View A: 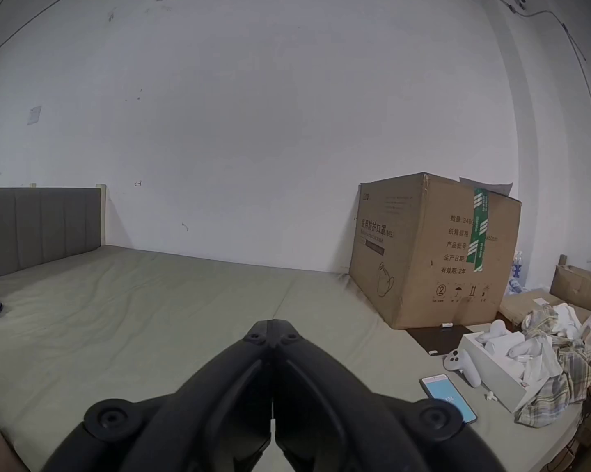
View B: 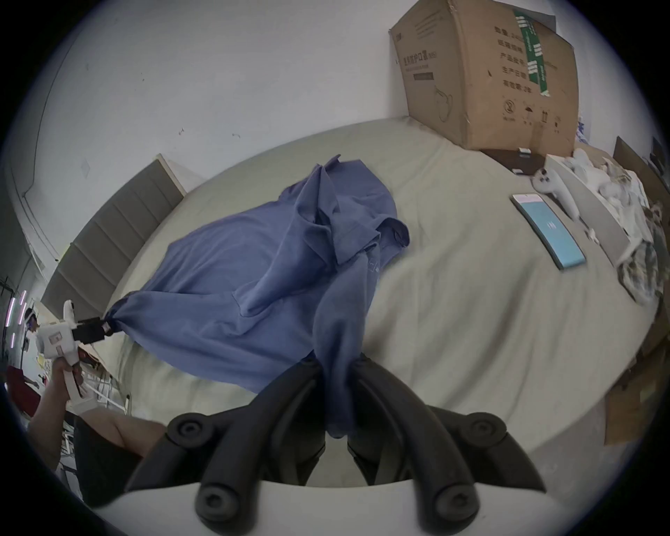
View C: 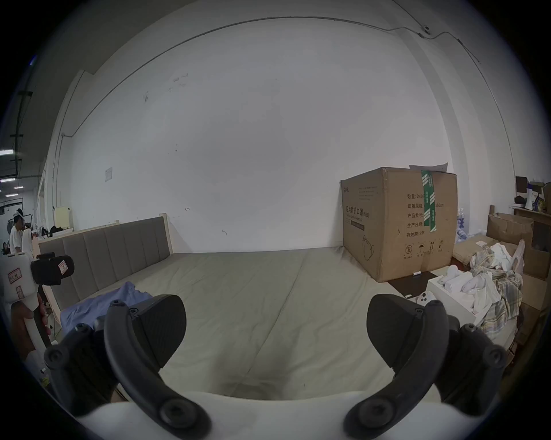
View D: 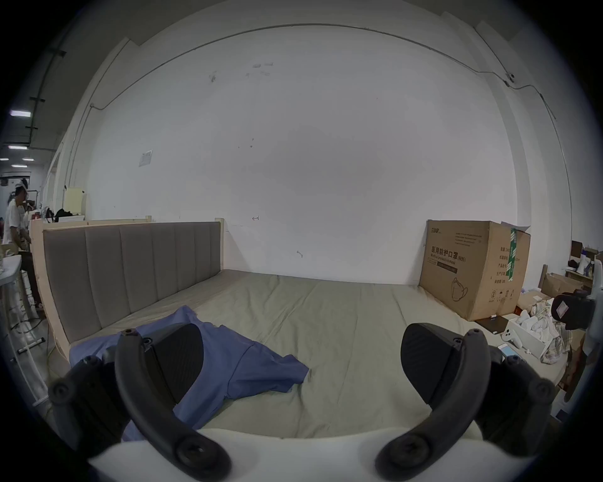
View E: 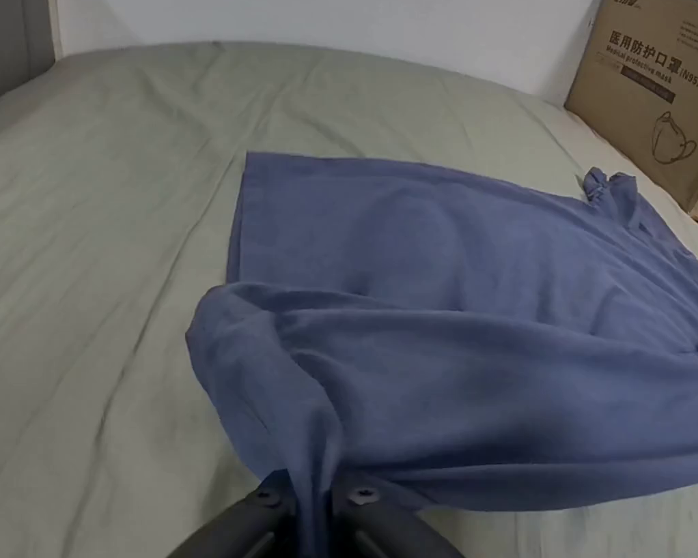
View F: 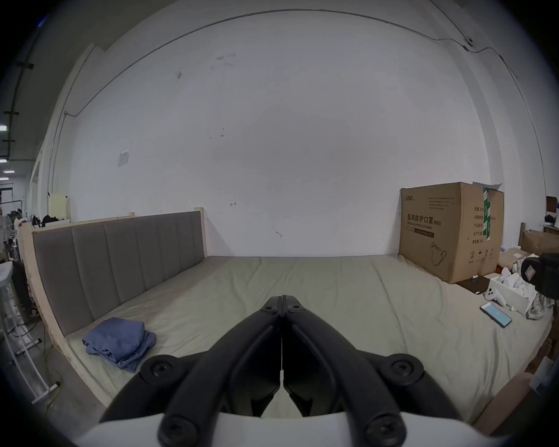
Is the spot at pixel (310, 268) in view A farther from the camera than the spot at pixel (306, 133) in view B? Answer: yes
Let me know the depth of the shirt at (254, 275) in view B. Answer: about 27.8 cm
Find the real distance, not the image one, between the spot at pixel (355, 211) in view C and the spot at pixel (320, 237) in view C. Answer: about 38.5 cm
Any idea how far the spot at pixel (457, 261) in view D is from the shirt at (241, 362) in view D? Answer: about 112.7 cm
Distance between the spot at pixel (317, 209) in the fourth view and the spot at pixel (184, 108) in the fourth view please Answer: about 166.6 cm
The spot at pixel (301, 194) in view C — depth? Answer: about 119.2 cm
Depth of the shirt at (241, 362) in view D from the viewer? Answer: about 39.2 cm
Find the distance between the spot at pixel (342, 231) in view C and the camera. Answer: about 119.8 cm
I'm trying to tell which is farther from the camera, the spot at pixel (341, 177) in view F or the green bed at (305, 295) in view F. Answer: the spot at pixel (341, 177) in view F
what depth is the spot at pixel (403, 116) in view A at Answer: about 117.6 cm
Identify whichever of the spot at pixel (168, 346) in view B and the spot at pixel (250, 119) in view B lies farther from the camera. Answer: the spot at pixel (250, 119) in view B
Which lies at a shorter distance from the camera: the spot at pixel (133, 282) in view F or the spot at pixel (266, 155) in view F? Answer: the spot at pixel (133, 282) in view F
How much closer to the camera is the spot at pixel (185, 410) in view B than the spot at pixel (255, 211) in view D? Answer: 107.7 cm
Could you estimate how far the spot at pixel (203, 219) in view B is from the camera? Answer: about 53.6 cm
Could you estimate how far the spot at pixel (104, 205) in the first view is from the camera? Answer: about 111.9 cm
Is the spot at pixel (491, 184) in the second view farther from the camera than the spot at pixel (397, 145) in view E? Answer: no
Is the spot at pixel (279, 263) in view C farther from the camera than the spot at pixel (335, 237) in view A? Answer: no
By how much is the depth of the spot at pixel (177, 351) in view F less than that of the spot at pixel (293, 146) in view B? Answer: 46.0 cm
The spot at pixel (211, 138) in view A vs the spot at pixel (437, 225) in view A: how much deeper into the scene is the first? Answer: about 49.3 cm
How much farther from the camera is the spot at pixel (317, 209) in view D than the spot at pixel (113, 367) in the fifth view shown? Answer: 102.4 cm
